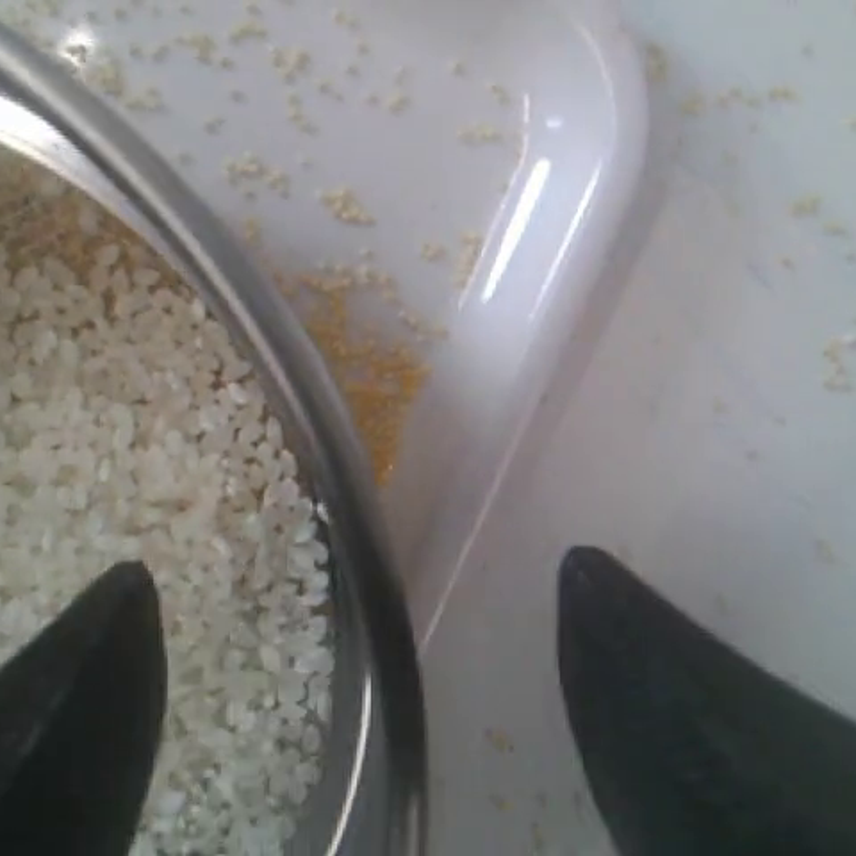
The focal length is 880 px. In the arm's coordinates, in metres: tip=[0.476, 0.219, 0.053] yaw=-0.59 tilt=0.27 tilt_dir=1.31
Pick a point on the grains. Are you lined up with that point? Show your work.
Grains: pixel (41, 518)
Spot straight below the gripper: (361, 584)
Error right in the picture ~ -0.055 m
Error up in the picture ~ 0.008 m
Picture right, in the arm's axes = (cos(yaw), sin(yaw)) = (cos(-0.59), sin(-0.59)) = (0.831, -0.556)
Picture up, in the arm's axes = (-sin(yaw), cos(yaw)) = (0.556, 0.831)
Move = error right * picture right + error up * picture up = -0.055 * (0.831, -0.556) + 0.008 * (0.556, 0.831) = (-0.041, 0.037) m
Target = tip + move = (0.476, 0.219) + (-0.041, 0.037) = (0.435, 0.256) m
Length of the move = sqrt((-0.041)**2 + 0.037**2) = 0.055 m
Lined up (within 0.02 m)? 0.055 >= 0.02, so no
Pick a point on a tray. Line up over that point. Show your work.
Tray: pixel (557, 198)
Spot straight below the gripper: (361, 584)
Error right in the picture ~ 0.030 m
Error up in the picture ~ 0.062 m
Picture right, in the arm's axes = (cos(yaw), sin(yaw)) = (cos(-0.59), sin(-0.59)) = (0.831, -0.556)
Picture up, in the arm's axes = (-sin(yaw), cos(yaw)) = (0.556, 0.831)
Move = error right * picture right + error up * picture up = 0.030 * (0.831, -0.556) + 0.062 * (0.556, 0.831) = (0.059, 0.035) m
Target = tip + move = (0.476, 0.219) + (0.059, 0.035) = (0.535, 0.254) m
Length of the move = sqrt(0.059**2 + 0.035**2) = 0.069 m
Already lined up (within 0.02 m)? 0.069 >= 0.02, so no
